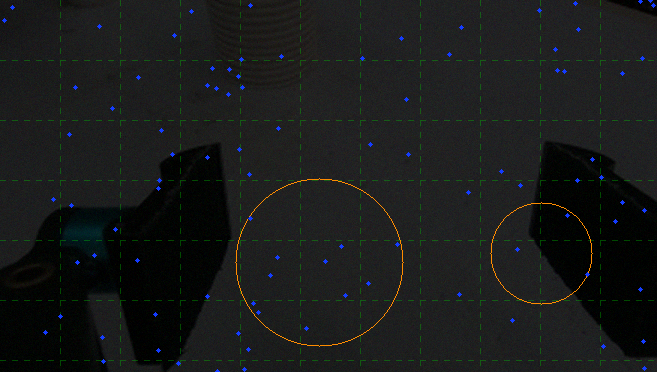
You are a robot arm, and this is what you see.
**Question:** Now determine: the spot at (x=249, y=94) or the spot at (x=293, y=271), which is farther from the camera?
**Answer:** the spot at (x=249, y=94)

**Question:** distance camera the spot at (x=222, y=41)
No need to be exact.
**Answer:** about 12 inches

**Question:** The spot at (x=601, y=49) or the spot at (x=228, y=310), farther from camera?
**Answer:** the spot at (x=601, y=49)

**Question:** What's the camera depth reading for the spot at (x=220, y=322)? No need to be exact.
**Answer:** about 7 inches

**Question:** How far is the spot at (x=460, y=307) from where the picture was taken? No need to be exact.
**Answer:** about 7 inches

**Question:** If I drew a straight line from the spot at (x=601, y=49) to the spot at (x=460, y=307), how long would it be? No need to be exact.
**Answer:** about 11 inches

